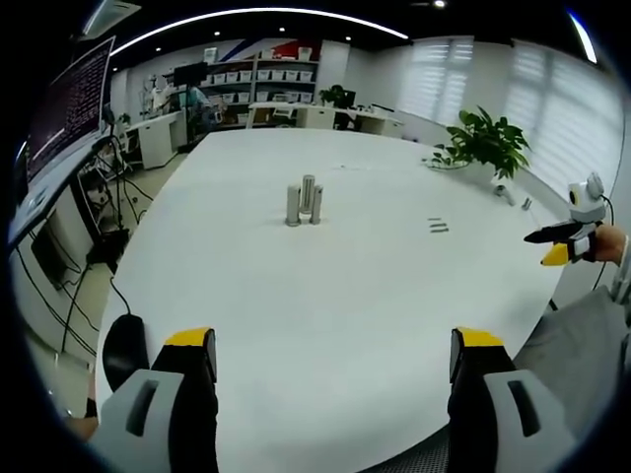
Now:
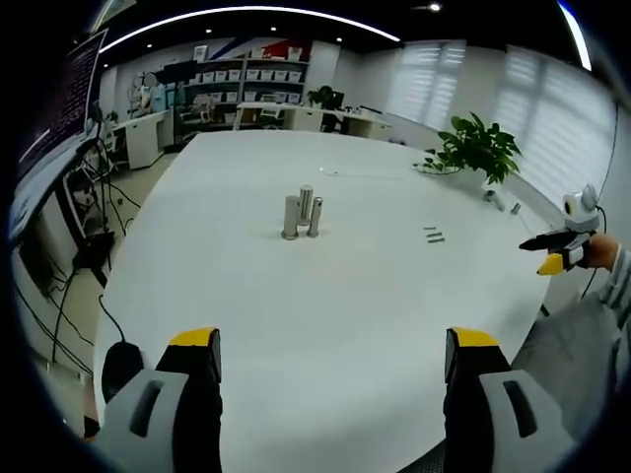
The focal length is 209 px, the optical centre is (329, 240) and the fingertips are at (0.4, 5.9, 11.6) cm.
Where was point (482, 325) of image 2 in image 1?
[487, 321]
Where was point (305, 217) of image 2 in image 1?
[308, 205]
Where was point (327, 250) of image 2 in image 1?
[329, 238]
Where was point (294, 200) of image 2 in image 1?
[296, 189]
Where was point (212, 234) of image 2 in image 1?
[218, 222]
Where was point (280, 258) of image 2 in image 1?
[282, 246]
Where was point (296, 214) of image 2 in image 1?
[298, 202]
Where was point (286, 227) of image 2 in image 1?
[289, 214]
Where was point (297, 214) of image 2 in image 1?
[298, 201]
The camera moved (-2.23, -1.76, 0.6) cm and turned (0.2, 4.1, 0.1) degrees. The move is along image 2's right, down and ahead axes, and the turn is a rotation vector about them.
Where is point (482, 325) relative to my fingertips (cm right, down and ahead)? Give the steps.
In image 1: (487, 321)
Lens distortion: too large to triangulate
Estimated depth ≈ 23.5 cm
Right of the camera ≈ 23.2 cm
Down from the camera ≈ 12.9 cm
Offset = (right, down, depth) − fingertips = (23.2, 12.9, 23.5) − (0.4, 5.9, 11.6) = (22.8, 7.0, 11.9) cm
Would the fingertips close on that exact spot? no
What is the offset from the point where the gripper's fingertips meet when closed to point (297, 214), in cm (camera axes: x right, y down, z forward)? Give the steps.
In image 1: (298, 201)
Lens distortion: small
Without the rotation = (298, 201) rotated by (-0.2, -4.1, -0.1) degrees = (282, 201)
Shift in x = 282 − 297 = -15 px
Pixels from centre = 282 − 329 = -47 px
Depth = (focal length × move right − pixels from centre × move ahead) ÷ shift = (209 × (-2.23) − (-47) × 0.6) ÷ (-15) = (-466.07 − (-28.2)) ÷ (-15) = -437.87 ÷ (-15) = 29.2 cm
Right of the camera ≈ -4.6 cm
Down from the camera ≈ -3.8 cm
Offset = (right, down, depth) − fingertips = (-4.6, -3.8, 29.2) − (0.4, 5.9, 11.6) = (-5.0, -9.7, 17.6) cm
Would the fingertips close on that exact spot? no
